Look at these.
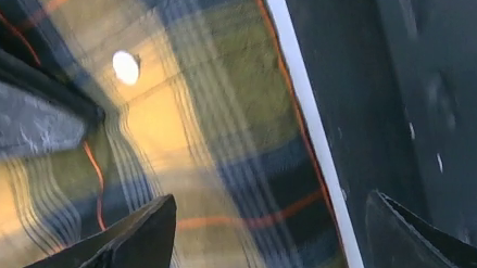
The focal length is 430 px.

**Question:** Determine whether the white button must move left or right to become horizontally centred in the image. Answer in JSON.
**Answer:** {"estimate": "right"}

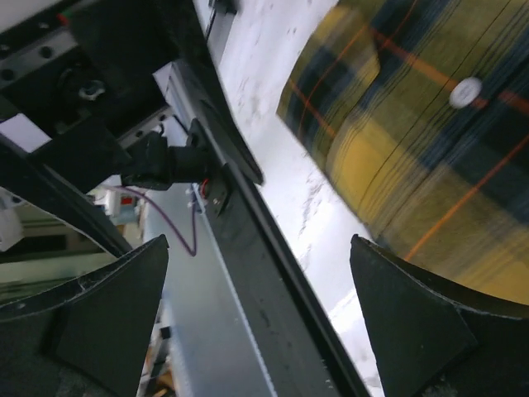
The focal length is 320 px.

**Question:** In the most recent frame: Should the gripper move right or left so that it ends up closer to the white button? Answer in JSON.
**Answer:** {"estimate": "right"}

